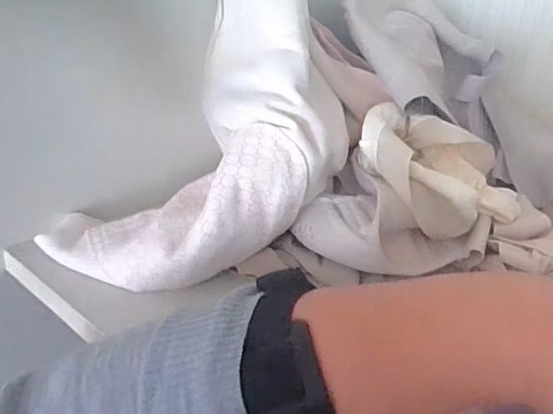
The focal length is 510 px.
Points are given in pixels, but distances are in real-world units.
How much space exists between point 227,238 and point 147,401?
136mm

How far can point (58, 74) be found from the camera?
376 millimetres

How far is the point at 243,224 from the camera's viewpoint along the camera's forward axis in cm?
31.2

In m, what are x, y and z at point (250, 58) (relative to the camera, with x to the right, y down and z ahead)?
(-0.016, -0.099, 0.337)

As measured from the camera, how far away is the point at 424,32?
44.3cm

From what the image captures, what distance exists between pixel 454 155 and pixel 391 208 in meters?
0.11

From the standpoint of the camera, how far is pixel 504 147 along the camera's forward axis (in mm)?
454

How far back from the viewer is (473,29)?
57.6cm

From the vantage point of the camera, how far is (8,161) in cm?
35.3

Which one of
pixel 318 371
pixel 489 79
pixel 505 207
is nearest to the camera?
pixel 318 371

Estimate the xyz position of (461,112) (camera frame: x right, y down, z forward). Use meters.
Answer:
(0.175, -0.090, 0.463)

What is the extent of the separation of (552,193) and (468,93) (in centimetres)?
11.7

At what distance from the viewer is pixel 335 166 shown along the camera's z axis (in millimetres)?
347

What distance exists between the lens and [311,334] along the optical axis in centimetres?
17.8

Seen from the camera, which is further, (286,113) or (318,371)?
(286,113)

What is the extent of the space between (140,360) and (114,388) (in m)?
0.01

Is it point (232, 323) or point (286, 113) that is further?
point (286, 113)

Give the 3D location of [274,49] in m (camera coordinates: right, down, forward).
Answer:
(0.000, -0.105, 0.338)

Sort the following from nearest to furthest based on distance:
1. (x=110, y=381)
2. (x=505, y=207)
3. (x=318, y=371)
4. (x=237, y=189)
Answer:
(x=318, y=371) → (x=110, y=381) → (x=237, y=189) → (x=505, y=207)

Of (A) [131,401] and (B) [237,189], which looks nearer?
(A) [131,401]

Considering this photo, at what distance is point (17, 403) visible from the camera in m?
0.20

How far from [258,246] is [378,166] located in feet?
0.31

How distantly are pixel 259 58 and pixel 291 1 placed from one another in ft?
0.17
